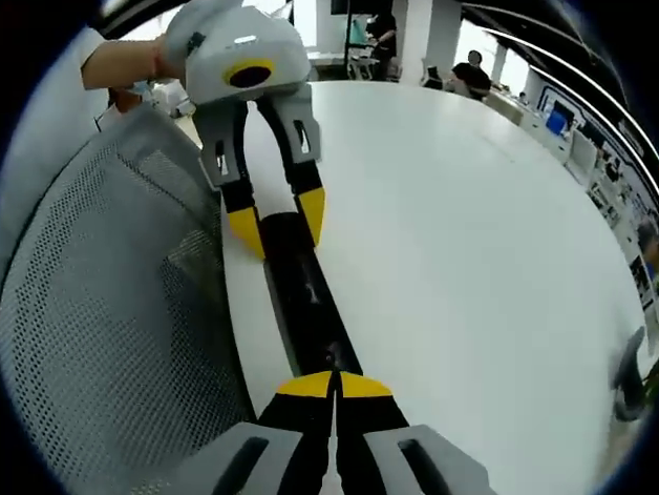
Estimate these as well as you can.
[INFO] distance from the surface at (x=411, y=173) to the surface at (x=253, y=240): 21.1cm
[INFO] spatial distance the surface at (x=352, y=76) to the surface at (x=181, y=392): 244.2cm
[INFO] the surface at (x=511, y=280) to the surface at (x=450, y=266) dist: 8.0cm
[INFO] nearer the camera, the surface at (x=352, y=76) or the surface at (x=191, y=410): The surface at (x=191, y=410)
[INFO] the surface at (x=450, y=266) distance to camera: 18.2cm
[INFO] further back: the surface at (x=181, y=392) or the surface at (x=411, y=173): The surface at (x=411, y=173)
